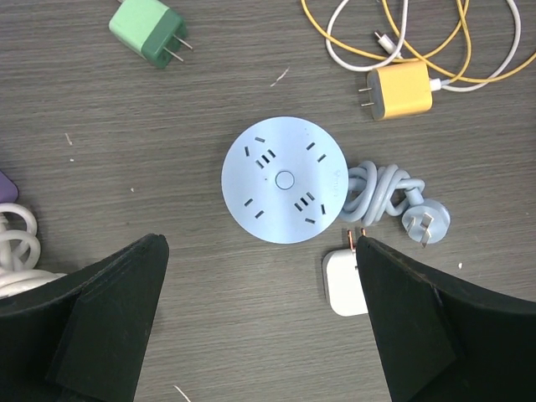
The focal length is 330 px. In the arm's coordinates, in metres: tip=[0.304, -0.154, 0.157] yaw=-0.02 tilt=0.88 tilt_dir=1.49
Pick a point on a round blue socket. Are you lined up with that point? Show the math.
Round blue socket: pixel (286, 171)
Where the gripper would land if lowered straight down: (251, 226)
Offset right in the image ≈ 0.027 m
Offset up in the image ≈ 0.044 m
Image right, in the arm's axes = (cos(yaw), sin(yaw)) = (cos(-0.02), sin(-0.02)) = (1.000, -0.020)
Image up, in the arm's axes = (-sin(yaw), cos(yaw)) = (0.020, 1.000)
Move = offset right × image right + offset up × image up = 0.027 × (1.000, -0.020) + 0.044 × (0.020, 1.000) = (0.028, 0.043) m
Goal = tip + move = (0.304, -0.154) + (0.028, 0.043) = (0.332, -0.111) m
Length of the move = √(0.028² + 0.043²) = 0.051 m
Lined up (within 0.02 m)? 0.051 ≥ 0.02, so no
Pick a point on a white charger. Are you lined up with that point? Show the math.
White charger: pixel (345, 296)
Where the gripper would land if lowered straight down: (251, 226)
Offset right in the image ≈ 0.081 m
Offset up in the image ≈ -0.061 m
Image right, in the arm's axes = (cos(yaw), sin(yaw)) = (cos(-0.02), sin(-0.02)) = (1.000, -0.020)
Image up, in the arm's axes = (-sin(yaw), cos(yaw)) = (0.020, 1.000)
Move = offset right × image right + offset up × image up = 0.081 × (1.000, -0.020) + (-0.061) × (0.020, 1.000) = (0.080, -0.063) m
Goal = tip + move = (0.304, -0.154) + (0.080, -0.063) = (0.384, -0.217) m
Length of the move = √(0.080² + (-0.063)²) = 0.102 m
Lined up (within 0.02 m)? 0.102 ≥ 0.02, so no
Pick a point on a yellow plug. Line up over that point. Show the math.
Yellow plug: pixel (399, 88)
Where the gripper would land if lowered straight down: (251, 226)
Offset right in the image ≈ 0.120 m
Offset up in the image ≈ 0.112 m
Image right, in the arm's axes = (cos(yaw), sin(yaw)) = (cos(-0.02), sin(-0.02)) = (1.000, -0.020)
Image up, in the arm's axes = (-sin(yaw), cos(yaw)) = (0.020, 1.000)
Move = offset right × image right + offset up × image up = 0.120 × (1.000, -0.020) + 0.112 × (0.020, 1.000) = (0.122, 0.110) m
Goal = tip + move = (0.304, -0.154) + (0.122, 0.110) = (0.426, -0.044) m
Length of the move = √(0.122² + 0.110²) = 0.164 m
Lined up to begin with (within 0.02 m)? 0.164 ≥ 0.02, so no
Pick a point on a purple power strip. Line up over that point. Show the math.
Purple power strip: pixel (8, 188)
Where the gripper would land if lowered straight down: (251, 226)
Offset right in the image ≈ -0.194 m
Offset up in the image ≈ 0.029 m
Image right, in the arm's axes = (cos(yaw), sin(yaw)) = (cos(-0.02), sin(-0.02)) = (1.000, -0.020)
Image up, in the arm's axes = (-sin(yaw), cos(yaw)) = (0.020, 1.000)
Move = offset right × image right + offset up × image up = -0.194 × (1.000, -0.020) + 0.029 × (0.020, 1.000) = (-0.193, 0.033) m
Goal = tip + move = (0.304, -0.154) + (-0.193, 0.033) = (0.111, -0.121) m
Length of the move = √((-0.193)² + 0.033²) = 0.196 m
Lined up to begin with (within 0.02 m)? 0.196 ≥ 0.02, so no
